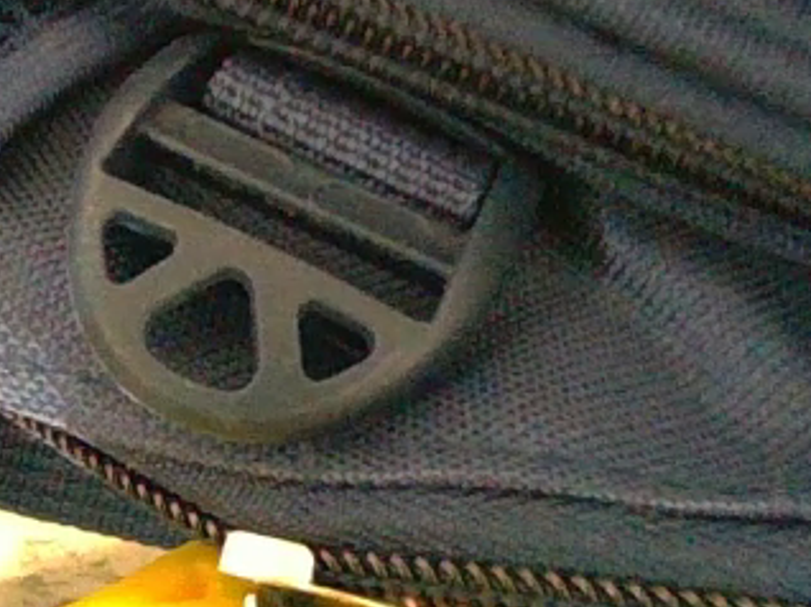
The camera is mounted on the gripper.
Query: Distance, the buckle at (223, 233) to the bag at (422, 87)?
Result: 0.8 inches.
Query: I'm about to grab the buckle at (223, 233). How wide is it?
Result: 1.2 inches.
Query: Work out how far the bag is from the camera's viewpoint.
Result: 3.1 inches.
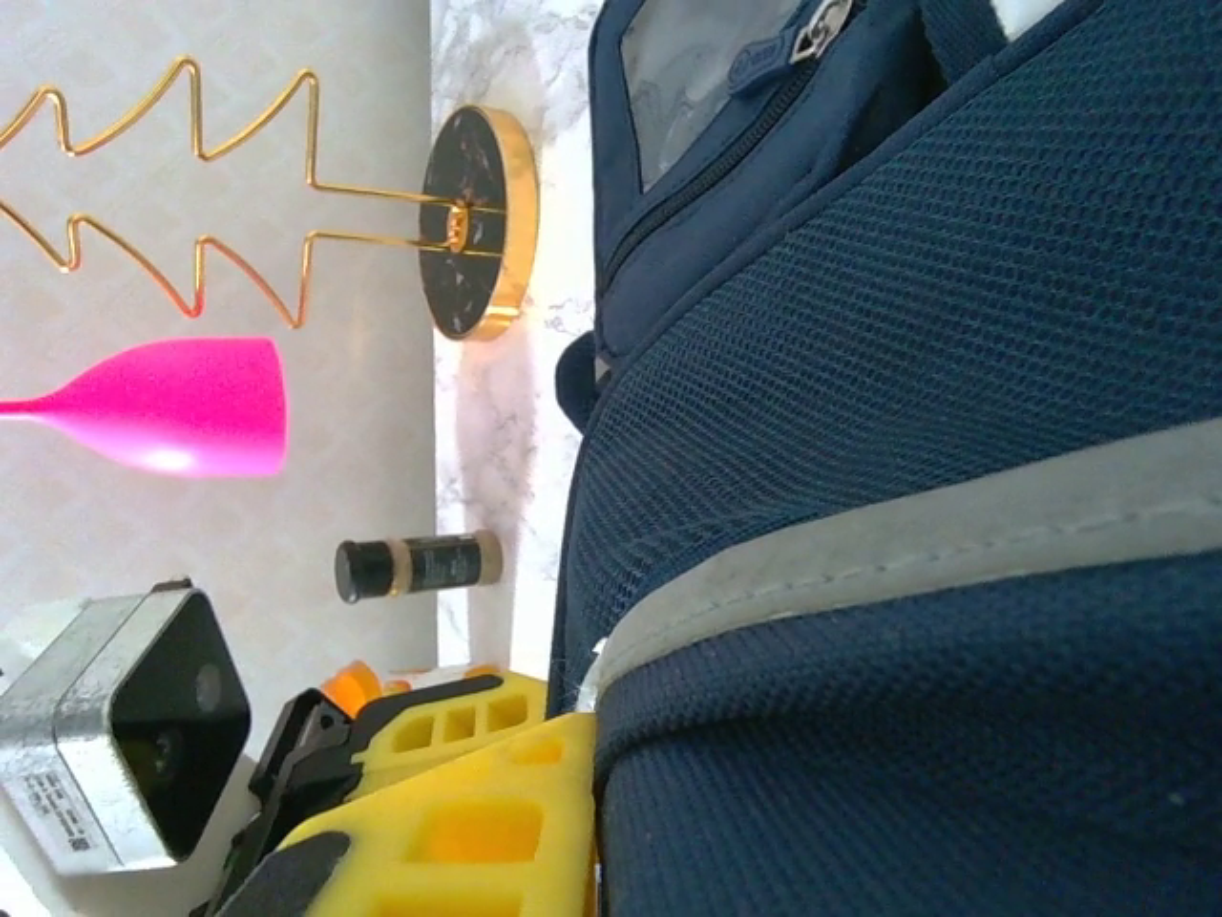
Query: Distance, the small dark bottle at (451, 562) to the bag at (892, 383)?
Result: 16.8 inches.
Query: I'm about to grab the small dark bottle. How wide is it?
Result: 1.3 inches.
Query: Work out how far the small dark bottle is from the camera's viewpoint.
Result: 20.0 inches.
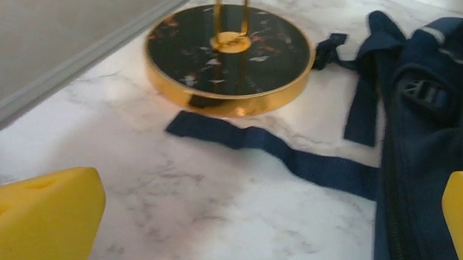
Query: I'm about to grab the black buckle at (425, 92). How wide is it?
Result: 1.4 inches.
Query: Work out how far the black buckle at (425, 92) is from the camera's viewpoint.
Result: 9.5 inches.
